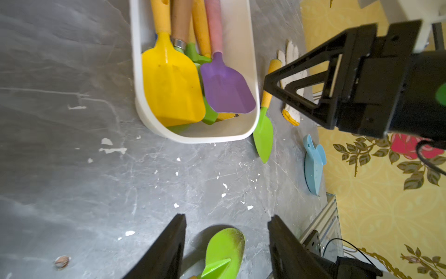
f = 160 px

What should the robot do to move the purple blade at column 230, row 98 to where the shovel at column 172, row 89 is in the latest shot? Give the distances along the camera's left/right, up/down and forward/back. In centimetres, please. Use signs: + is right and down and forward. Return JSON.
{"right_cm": -7.1, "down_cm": -0.4, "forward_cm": -2.4}
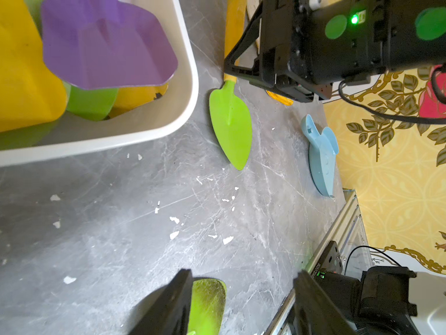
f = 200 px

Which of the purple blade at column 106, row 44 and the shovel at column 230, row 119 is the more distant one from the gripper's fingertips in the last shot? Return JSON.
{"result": "shovel"}
